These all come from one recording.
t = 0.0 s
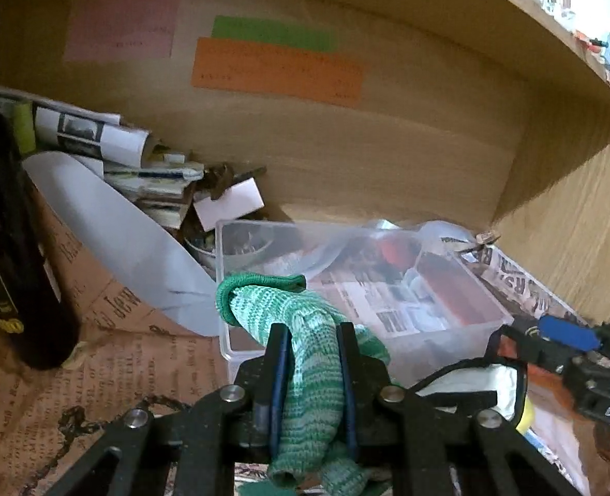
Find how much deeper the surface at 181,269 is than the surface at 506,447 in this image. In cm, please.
The additional distance from the camera to the surface at 181,269, beyond the surface at 506,447, is 24.2 cm.
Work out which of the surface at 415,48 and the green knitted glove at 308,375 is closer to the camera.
Of the surface at 415,48 and the green knitted glove at 308,375, the camera is closer to the green knitted glove at 308,375.
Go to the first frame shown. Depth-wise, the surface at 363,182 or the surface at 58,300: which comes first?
Between the surface at 363,182 and the surface at 58,300, the one closer to the camera is the surface at 58,300.
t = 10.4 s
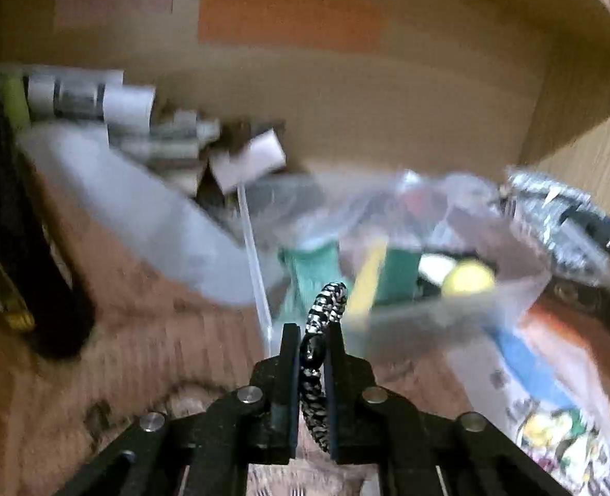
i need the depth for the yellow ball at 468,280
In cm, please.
Looking through the camera, the yellow ball at 468,280 is about 23.0 cm away.
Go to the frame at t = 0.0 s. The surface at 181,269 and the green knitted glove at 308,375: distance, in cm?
The actual distance between the surface at 181,269 and the green knitted glove at 308,375 is close to 23.9 cm.
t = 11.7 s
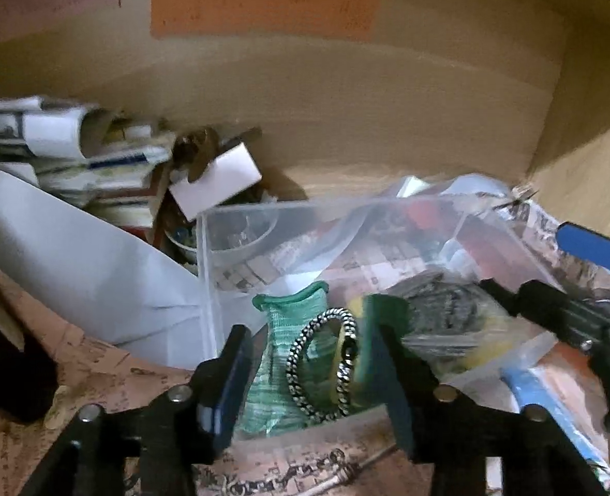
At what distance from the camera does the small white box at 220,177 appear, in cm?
The z-distance from the camera to the small white box at 220,177 is 24.5 cm.
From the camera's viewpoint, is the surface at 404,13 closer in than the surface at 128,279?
No.
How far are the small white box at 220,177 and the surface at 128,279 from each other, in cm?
From the small white box at 220,177 to the surface at 128,279 it is 10.7 cm.
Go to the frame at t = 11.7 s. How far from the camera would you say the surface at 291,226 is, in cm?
The surface at 291,226 sits 25.5 cm from the camera.
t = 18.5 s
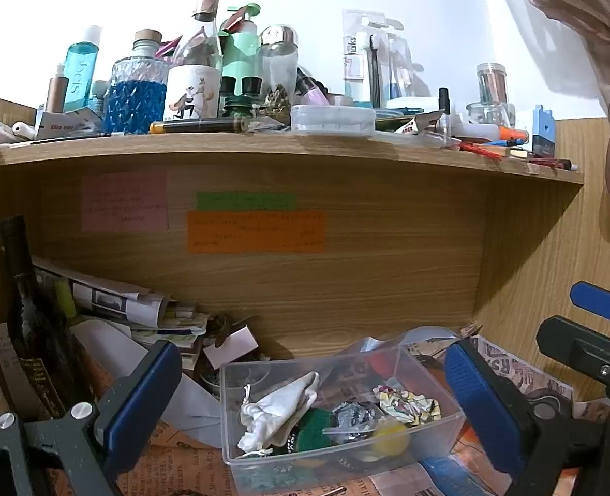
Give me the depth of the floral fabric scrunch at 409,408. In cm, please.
Relative to the camera, the floral fabric scrunch at 409,408 sits at a depth of 30.6 cm.
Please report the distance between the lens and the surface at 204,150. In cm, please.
Along the camera's viewing axis, the surface at 204,150 is 22.4 cm out.
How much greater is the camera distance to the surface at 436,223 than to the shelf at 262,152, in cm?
Relative to the shelf at 262,152, the surface at 436,223 is further back by 28.2 cm.
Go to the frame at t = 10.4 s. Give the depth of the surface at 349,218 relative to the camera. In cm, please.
The camera depth at the surface at 349,218 is 35.2 cm.
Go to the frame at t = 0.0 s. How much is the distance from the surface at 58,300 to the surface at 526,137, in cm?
In the real scene, the surface at 58,300 and the surface at 526,137 are separated by 67.0 cm, point to point.
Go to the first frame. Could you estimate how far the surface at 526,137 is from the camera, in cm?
The surface at 526,137 appears at a camera distance of 42.6 cm.
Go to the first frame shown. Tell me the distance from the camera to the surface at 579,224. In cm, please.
In camera coordinates, the surface at 579,224 has a depth of 33.4 cm.
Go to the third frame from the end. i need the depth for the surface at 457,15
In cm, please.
The camera is separated from the surface at 457,15 by 29.4 cm.
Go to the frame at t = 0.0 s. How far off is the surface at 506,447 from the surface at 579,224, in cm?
The distance of the surface at 579,224 from the surface at 506,447 is about 45.9 cm.
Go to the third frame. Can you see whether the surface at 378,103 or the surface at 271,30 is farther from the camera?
In terms of distance to the camera, between the surface at 378,103 and the surface at 271,30 the larger belongs to the surface at 378,103.
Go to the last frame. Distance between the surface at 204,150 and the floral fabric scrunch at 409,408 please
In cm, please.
A string stretched from the surface at 204,150 to the floral fabric scrunch at 409,408 would measure 32.6 cm.
